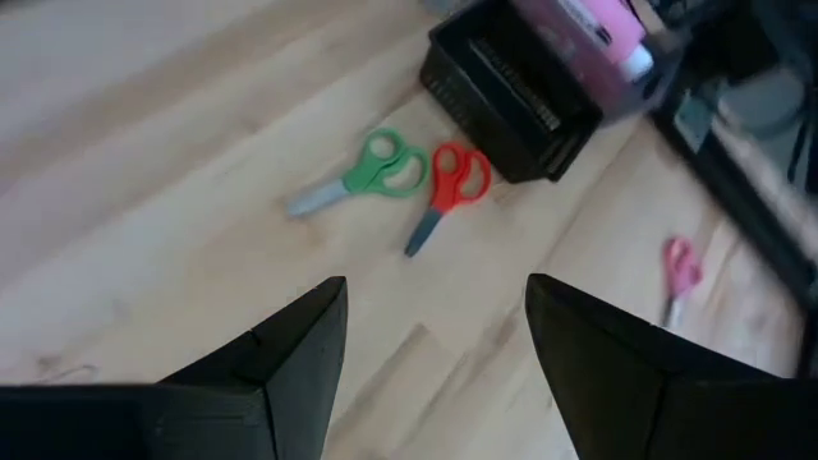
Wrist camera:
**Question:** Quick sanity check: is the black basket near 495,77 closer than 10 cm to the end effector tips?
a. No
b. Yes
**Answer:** a

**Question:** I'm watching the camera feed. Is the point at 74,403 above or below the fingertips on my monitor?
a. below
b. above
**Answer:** a

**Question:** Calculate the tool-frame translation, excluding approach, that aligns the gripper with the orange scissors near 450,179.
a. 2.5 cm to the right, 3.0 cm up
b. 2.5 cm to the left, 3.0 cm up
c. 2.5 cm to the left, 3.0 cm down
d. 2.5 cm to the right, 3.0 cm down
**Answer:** d

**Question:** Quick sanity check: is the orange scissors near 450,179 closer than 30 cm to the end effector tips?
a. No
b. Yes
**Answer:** b

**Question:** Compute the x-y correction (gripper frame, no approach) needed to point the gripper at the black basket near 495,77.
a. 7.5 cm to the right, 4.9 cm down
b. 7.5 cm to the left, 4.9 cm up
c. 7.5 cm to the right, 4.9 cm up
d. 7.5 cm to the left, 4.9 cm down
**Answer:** c

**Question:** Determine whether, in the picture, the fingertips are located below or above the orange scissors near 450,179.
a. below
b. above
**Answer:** a

